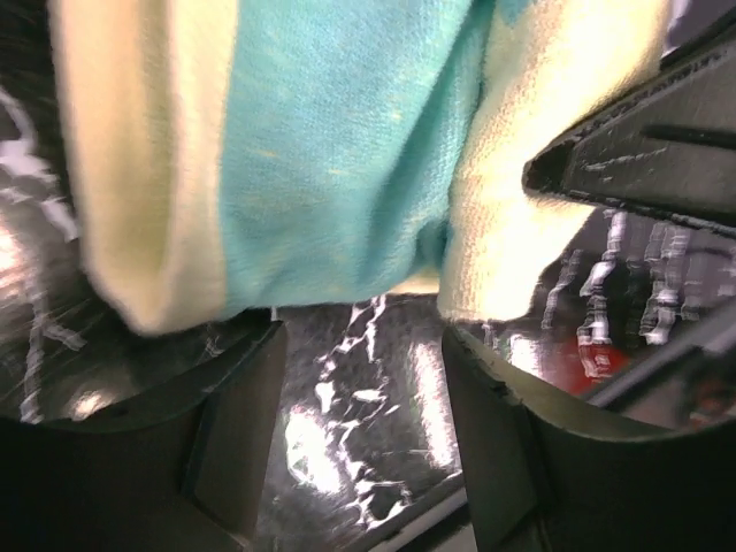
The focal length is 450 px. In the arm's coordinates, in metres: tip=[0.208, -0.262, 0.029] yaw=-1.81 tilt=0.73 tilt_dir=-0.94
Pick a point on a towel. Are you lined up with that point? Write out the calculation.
Towel: pixel (334, 131)
Spot straight below the gripper: (334, 315)
Error right in the picture ≈ -0.012 m
Error up in the picture ≈ 0.066 m
Picture right, in the arm's axes = (cos(yaw), sin(yaw)) = (cos(-1.81), sin(-1.81)) = (-0.237, -0.972)
Picture up, in the arm's axes = (-sin(yaw), cos(yaw)) = (0.972, -0.237)
Move = error right × picture right + error up × picture up = -0.012 × (-0.237, -0.972) + 0.066 × (0.972, -0.237) = (0.067, -0.004) m
Goal = tip + move = (0.208, -0.262) + (0.067, -0.004) = (0.275, -0.266) m
Length of the move = √(0.067² + (-0.004)²) = 0.067 m
Lined up (within 0.02 m)? 0.067 ≥ 0.02, so no
